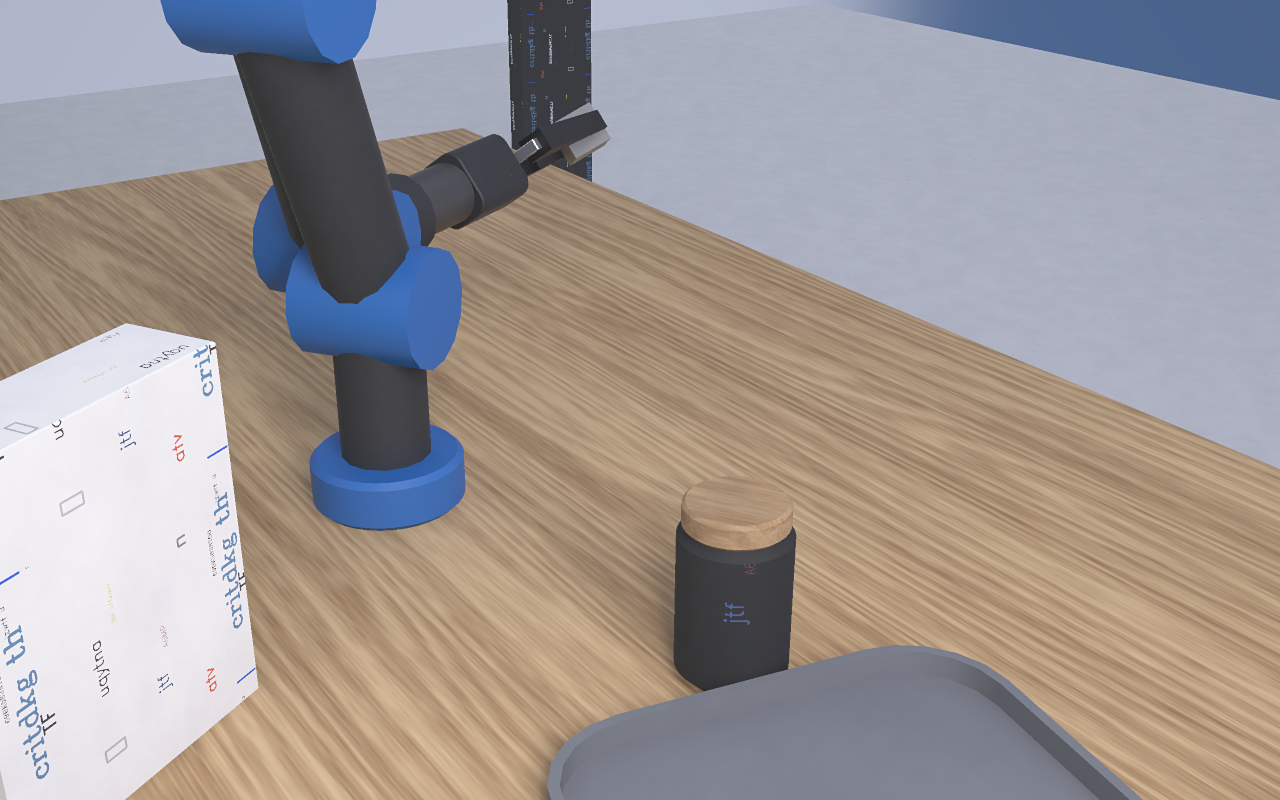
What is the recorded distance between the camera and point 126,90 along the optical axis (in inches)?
195.78

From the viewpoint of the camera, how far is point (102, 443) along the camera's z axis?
0.645 meters

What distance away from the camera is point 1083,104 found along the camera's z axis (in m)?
4.877

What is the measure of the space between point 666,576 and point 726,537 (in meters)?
0.163

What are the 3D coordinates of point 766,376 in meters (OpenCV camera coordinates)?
(0.103, -0.019, 1.176)

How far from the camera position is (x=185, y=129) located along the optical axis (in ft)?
14.729

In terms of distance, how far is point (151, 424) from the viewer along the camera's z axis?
672mm

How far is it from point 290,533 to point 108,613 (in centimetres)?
27.2

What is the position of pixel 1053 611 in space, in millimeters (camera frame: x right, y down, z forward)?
(246, 126, 862)

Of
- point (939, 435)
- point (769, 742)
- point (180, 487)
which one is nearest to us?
point (180, 487)

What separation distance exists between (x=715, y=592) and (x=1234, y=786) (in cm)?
27.4

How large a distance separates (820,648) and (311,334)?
14.53 inches

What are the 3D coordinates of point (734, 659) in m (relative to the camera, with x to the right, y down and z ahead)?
(0.050, 0.137, 0.766)

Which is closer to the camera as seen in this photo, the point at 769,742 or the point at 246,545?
the point at 769,742

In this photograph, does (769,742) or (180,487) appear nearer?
(180,487)

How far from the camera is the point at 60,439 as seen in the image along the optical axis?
2.041 ft

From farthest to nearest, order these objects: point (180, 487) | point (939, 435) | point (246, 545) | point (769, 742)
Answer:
point (939, 435)
point (246, 545)
point (769, 742)
point (180, 487)

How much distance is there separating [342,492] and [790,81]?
4.465 meters

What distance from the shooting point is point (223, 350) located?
121.8cm

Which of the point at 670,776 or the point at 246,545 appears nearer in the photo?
the point at 670,776

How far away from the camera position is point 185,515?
0.705m

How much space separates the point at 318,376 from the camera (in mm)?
1170

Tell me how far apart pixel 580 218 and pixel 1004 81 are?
13.130 ft
